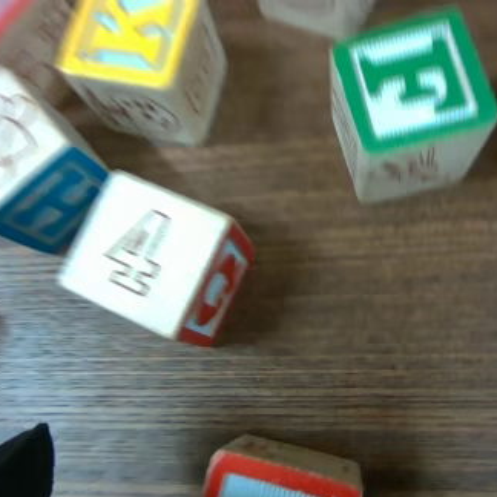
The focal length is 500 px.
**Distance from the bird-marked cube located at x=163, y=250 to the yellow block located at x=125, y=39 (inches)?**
About 2.2 inches.

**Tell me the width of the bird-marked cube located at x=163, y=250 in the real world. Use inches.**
Around 1.5 inches across.

